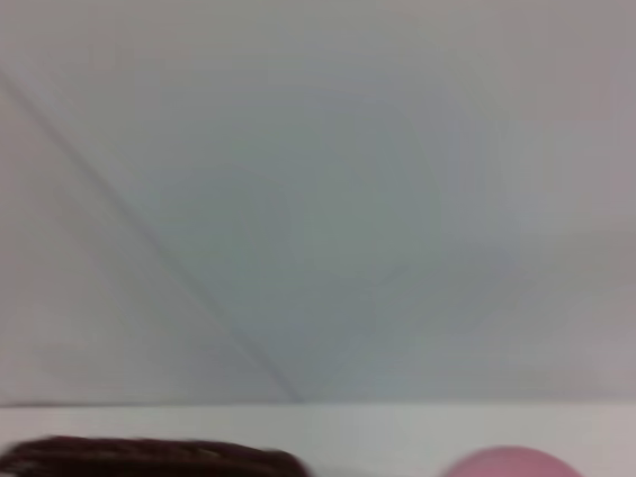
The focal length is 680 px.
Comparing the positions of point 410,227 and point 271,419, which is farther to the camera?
point 271,419

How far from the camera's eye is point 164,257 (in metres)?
0.41

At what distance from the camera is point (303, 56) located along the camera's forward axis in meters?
0.26

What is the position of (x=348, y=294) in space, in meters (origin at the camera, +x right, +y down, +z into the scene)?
(0.017, 0.031, 0.377)

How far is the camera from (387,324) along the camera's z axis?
389 mm

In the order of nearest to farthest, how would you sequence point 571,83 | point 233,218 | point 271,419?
point 571,83
point 233,218
point 271,419

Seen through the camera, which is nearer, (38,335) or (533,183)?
(533,183)

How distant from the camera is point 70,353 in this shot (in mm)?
558

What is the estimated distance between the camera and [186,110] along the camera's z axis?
30.5 centimetres

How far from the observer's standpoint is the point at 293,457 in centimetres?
34.2

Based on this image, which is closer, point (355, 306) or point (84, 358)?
point (355, 306)

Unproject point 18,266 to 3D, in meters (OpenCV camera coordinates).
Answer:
(-0.205, 0.019, 0.469)

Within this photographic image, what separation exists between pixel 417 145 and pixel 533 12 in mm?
75

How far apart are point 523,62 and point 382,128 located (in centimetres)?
6.3

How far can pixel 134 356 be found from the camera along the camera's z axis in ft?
1.72

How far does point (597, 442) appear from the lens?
369 millimetres

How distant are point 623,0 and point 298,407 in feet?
1.22

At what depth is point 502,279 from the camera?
33.1 centimetres

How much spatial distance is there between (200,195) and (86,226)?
0.327ft

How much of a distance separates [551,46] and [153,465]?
31.0 centimetres

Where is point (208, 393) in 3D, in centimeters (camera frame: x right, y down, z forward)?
(-8.6, 12.3, 53.8)

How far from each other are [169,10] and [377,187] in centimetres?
11.4

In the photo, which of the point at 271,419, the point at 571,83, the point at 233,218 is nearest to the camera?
the point at 571,83
